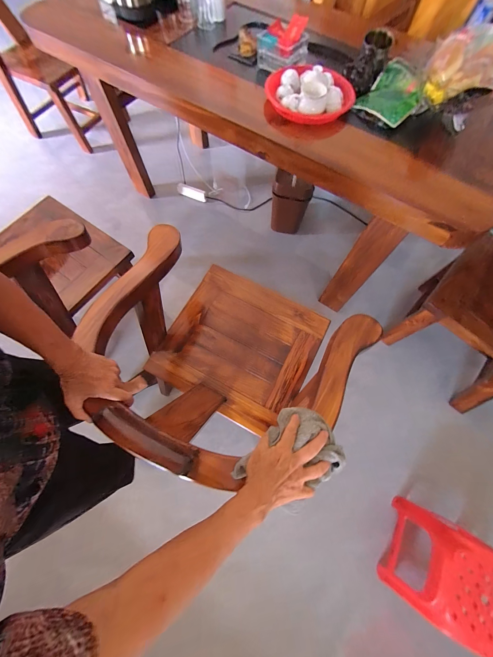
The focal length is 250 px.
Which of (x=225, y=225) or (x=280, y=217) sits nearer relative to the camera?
(x=280, y=217)

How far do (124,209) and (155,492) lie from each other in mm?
1656

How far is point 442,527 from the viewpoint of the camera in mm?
809

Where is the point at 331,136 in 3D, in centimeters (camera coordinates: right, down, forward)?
(24.5, -55.4, 71.5)

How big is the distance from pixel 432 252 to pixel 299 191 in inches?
38.66

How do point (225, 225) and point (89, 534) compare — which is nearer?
point (89, 534)

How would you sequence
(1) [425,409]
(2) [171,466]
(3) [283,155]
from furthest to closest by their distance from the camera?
(1) [425,409] > (3) [283,155] > (2) [171,466]

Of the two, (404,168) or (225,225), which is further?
(225,225)

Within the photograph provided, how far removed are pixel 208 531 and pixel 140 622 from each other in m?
0.092

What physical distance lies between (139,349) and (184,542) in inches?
39.25

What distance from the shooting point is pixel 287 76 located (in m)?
0.760

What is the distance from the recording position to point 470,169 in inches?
27.71

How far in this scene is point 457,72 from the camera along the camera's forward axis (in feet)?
2.066

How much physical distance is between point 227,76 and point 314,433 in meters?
1.089

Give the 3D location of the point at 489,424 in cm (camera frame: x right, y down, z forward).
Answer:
(117.9, 46.6, 120.0)

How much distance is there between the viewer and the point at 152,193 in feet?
5.054

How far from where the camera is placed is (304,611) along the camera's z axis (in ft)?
2.871

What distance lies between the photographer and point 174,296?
4.326ft

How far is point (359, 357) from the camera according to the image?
1.286m

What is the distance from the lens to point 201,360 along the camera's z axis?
2.580ft

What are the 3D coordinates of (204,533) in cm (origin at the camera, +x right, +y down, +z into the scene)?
(-5.1, 25.0, 30.1)

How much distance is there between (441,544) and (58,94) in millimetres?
2615

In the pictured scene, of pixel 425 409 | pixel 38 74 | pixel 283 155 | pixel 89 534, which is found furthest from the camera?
pixel 38 74
